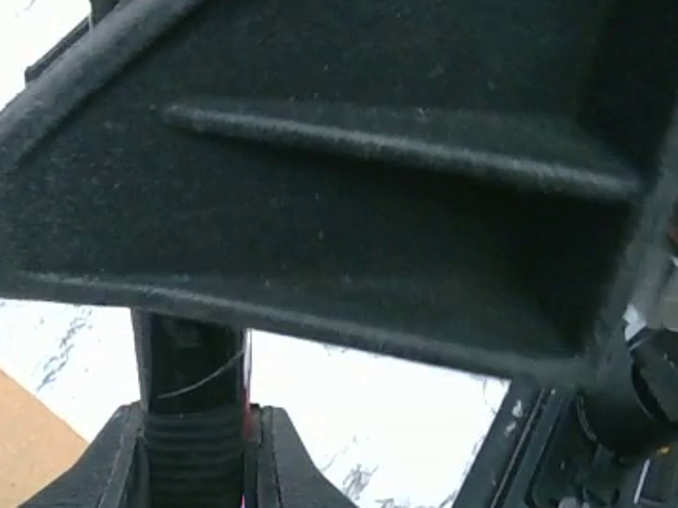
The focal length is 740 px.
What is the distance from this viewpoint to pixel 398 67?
0.264 feet

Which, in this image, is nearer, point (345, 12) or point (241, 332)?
point (345, 12)

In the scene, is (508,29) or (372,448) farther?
(372,448)

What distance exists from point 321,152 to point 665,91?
0.107 ft

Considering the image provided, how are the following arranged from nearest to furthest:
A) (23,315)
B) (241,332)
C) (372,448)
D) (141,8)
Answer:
(141,8)
(241,332)
(23,315)
(372,448)

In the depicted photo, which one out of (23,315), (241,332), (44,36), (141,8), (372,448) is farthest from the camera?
(44,36)

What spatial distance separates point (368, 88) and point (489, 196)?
0.018 meters

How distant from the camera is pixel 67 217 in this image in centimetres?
8.3

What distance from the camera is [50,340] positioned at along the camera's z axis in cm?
43.5

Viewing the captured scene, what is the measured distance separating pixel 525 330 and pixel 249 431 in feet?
0.170

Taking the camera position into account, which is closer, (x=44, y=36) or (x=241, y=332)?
(x=241, y=332)

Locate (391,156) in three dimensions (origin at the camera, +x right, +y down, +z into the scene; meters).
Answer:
(0.005, -0.010, 0.079)

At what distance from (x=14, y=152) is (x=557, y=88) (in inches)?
2.31

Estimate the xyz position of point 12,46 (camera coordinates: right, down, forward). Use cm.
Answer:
(-24.7, -15.8, 55.0)

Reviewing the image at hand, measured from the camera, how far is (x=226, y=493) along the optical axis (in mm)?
92

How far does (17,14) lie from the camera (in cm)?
57.1

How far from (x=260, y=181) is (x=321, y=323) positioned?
0.018 m

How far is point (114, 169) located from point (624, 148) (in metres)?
0.052

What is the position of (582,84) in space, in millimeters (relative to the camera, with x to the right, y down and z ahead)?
(25, -17, 83)

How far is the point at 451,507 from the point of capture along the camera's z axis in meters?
0.485

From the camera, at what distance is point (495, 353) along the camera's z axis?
0.086 meters

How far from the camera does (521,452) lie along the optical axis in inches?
20.91

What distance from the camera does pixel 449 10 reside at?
0.258 feet
